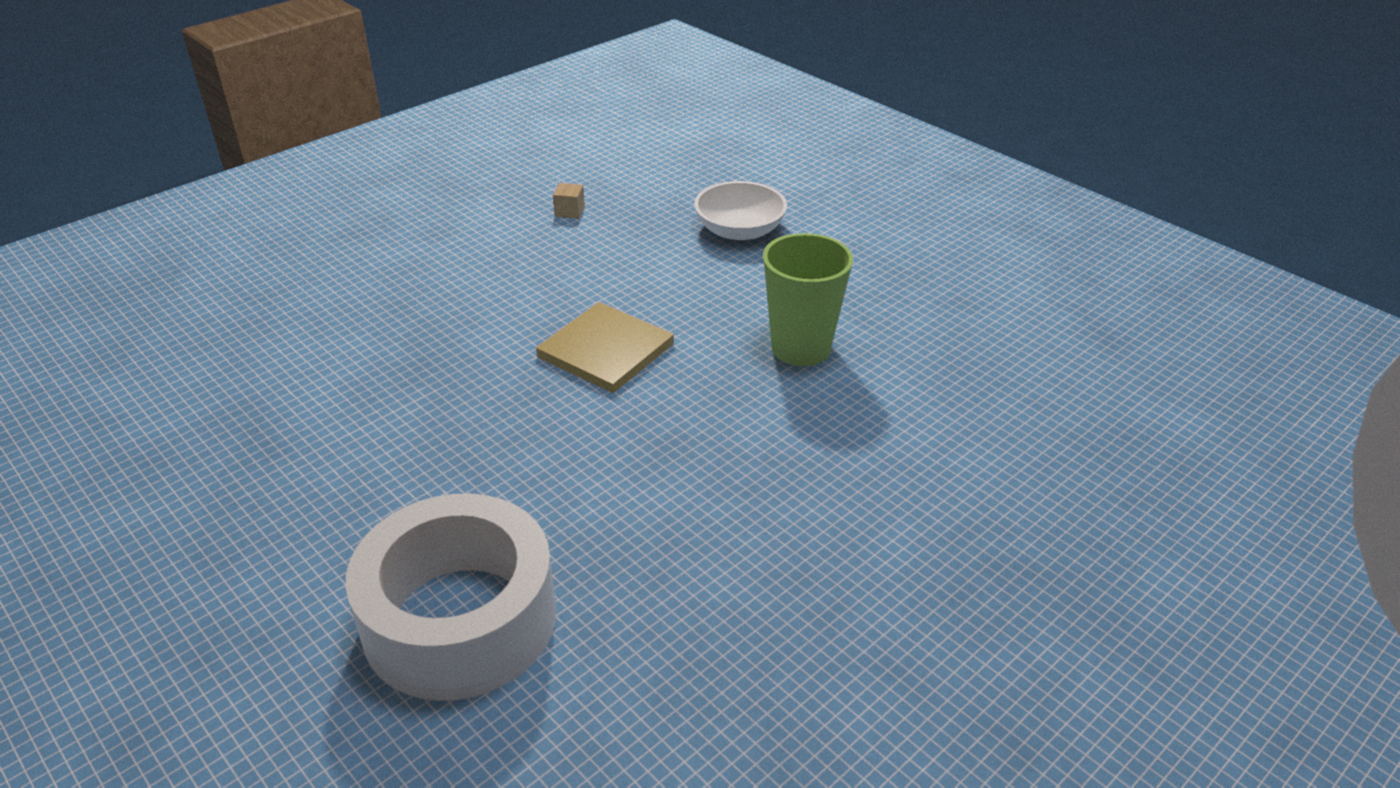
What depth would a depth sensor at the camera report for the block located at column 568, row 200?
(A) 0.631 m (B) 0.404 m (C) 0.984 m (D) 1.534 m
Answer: (C)
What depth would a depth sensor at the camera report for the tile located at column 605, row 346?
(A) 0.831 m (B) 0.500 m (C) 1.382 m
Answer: (A)
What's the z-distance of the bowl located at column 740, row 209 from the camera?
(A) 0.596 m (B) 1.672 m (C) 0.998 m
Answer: (C)
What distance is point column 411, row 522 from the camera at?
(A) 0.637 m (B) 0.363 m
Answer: (A)
